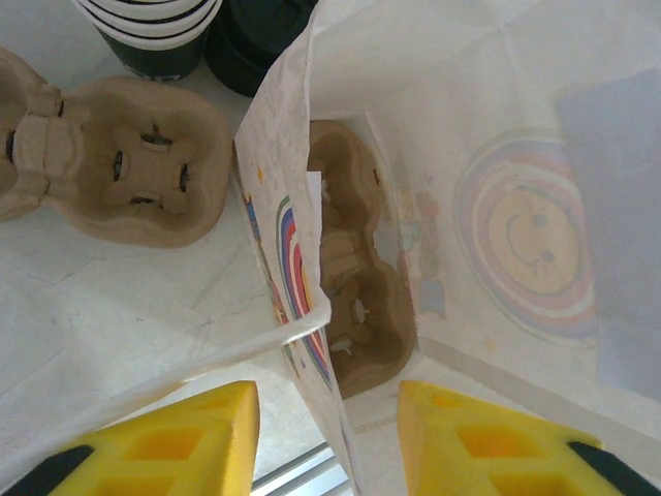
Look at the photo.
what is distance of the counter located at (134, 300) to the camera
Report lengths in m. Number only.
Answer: 0.325
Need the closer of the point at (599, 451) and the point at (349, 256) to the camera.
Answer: point at (599, 451)
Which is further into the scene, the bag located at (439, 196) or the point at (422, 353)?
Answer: point at (422, 353)
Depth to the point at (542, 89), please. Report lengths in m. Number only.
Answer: 0.175
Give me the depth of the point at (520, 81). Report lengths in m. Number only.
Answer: 0.184
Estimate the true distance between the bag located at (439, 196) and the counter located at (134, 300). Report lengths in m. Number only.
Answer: 0.248
